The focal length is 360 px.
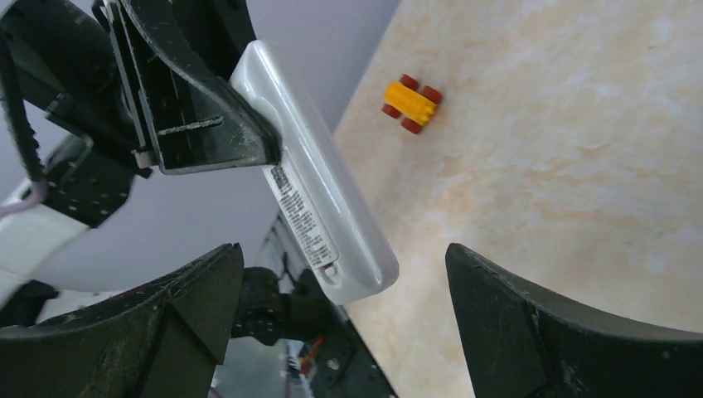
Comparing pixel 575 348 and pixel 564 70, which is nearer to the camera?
pixel 575 348

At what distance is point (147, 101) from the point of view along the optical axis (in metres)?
0.191

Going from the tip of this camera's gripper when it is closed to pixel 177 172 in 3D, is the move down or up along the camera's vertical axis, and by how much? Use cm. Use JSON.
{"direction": "up", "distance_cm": 3.7}

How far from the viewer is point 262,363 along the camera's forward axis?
63.5 centimetres

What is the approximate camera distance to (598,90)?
1.020ft

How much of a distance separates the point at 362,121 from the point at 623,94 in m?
0.393

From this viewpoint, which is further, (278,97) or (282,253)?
(282,253)

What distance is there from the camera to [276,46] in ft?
0.542

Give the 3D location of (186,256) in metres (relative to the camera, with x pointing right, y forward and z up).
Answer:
(-0.341, 0.735, -0.114)

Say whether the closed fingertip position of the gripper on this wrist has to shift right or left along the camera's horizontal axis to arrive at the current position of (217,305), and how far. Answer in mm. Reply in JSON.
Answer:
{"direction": "left", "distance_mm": 41}

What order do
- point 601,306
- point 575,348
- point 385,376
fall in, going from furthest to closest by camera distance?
point 385,376, point 601,306, point 575,348

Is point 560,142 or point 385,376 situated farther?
point 385,376

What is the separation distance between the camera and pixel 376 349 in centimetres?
43.2

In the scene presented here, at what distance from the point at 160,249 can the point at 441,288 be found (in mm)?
575

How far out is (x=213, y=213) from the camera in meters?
0.725

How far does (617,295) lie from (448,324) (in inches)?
6.00

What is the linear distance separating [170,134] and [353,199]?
0.116 metres

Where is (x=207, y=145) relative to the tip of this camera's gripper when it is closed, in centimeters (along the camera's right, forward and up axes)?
(-7.3, 4.1, 5.0)

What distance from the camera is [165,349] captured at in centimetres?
8.6

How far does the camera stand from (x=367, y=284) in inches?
6.05

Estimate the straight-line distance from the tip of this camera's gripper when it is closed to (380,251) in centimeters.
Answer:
1.6

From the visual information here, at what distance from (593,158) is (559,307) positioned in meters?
0.271

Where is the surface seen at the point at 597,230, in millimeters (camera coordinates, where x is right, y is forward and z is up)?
(193, 278, -22)

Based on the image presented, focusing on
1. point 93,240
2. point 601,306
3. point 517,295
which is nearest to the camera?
point 517,295

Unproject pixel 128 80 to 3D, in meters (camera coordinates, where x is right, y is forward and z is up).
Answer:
(-0.124, 0.198, 0.067)

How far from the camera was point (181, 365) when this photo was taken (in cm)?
9.5

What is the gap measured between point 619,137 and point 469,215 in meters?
0.148
